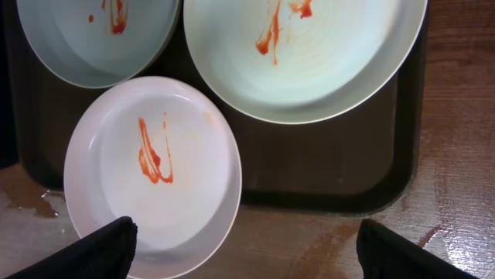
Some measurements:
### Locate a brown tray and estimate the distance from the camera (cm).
[325, 170], 22.5 cm

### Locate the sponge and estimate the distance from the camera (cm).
No sponge in view.

